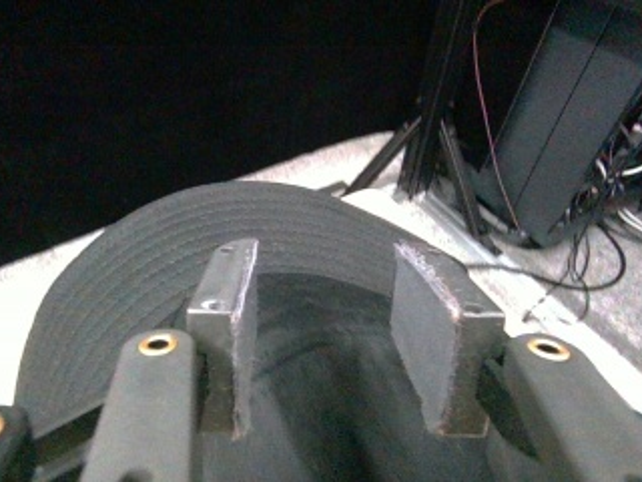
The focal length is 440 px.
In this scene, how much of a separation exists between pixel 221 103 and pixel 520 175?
833mm

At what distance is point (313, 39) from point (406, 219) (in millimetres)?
613

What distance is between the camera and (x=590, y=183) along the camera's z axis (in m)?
1.286

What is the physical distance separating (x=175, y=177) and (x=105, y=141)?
21.9cm

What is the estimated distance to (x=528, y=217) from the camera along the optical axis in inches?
50.74

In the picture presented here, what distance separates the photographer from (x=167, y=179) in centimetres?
113.5

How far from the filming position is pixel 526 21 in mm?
1057

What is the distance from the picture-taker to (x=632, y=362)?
114.6cm

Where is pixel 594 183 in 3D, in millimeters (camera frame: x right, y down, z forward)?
(767, -161, 1296)

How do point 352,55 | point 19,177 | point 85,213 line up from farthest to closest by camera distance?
point 352,55 → point 85,213 → point 19,177

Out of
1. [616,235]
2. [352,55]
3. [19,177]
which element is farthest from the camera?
[616,235]

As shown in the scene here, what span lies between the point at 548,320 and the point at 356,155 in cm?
74.4

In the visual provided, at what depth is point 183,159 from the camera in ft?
3.684

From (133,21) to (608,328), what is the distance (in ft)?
4.474

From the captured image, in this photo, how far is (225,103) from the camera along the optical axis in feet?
3.548

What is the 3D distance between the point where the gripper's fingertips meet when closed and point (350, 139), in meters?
1.357

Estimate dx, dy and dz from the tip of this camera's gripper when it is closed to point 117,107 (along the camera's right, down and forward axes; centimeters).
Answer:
(-45.1, -30.3, 81.4)

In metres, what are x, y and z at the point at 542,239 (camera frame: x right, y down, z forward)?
(0.622, -0.003, 1.289)

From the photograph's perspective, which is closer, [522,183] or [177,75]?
[177,75]

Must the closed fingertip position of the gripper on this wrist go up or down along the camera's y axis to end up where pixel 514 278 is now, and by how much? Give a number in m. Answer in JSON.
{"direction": "down", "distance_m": 0.101}

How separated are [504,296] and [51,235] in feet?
4.002

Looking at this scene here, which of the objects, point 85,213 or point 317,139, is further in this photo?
point 317,139

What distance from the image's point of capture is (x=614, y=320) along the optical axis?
4.032 feet

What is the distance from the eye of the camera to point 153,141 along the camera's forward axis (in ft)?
3.397

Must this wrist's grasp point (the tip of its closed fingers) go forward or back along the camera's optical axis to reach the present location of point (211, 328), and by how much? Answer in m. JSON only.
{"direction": "back", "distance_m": 0.039}

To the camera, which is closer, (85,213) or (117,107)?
(117,107)

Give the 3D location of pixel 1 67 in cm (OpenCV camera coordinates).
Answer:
(-59.4, -32.3, 75.3)
